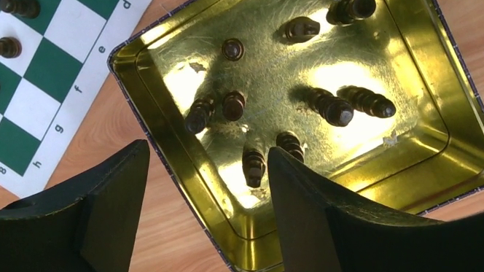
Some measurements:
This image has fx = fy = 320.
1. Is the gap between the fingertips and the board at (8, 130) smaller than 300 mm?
Yes
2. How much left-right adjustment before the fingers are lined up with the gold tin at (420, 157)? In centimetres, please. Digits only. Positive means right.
15.1
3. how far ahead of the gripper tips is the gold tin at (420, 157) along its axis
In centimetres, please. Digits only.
3.8
